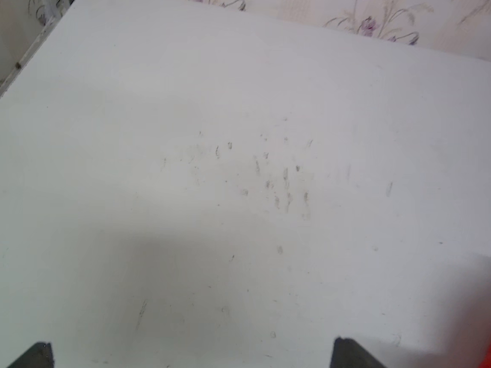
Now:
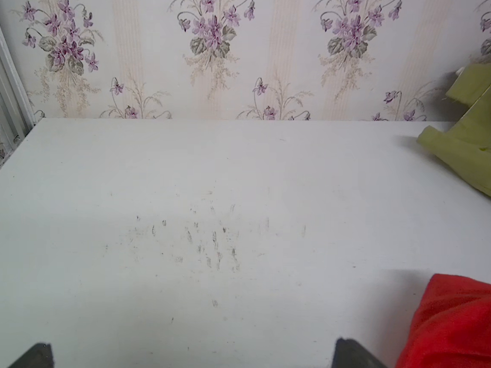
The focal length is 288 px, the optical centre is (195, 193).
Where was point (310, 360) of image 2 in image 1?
[377, 332]
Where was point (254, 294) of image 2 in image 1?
[324, 249]
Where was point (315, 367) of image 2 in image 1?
[380, 340]
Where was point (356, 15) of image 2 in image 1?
out of view
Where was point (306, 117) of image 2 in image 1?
[412, 41]
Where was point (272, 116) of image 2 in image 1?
[369, 31]
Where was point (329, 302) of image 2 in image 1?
[406, 276]
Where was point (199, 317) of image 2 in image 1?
[261, 261]
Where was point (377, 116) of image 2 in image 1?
out of view
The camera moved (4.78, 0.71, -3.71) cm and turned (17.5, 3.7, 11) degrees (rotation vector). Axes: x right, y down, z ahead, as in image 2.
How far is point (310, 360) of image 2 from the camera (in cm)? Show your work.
Same point in image 1: (377, 332)
Lens distortion: small, but non-square pixels can throw off triangulation
Estimated depth: about 20.9 cm
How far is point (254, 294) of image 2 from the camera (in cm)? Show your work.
Same point in image 1: (324, 249)
Lens distortion: small, but non-square pixels can throw off triangulation
Estimated depth: about 24.7 cm
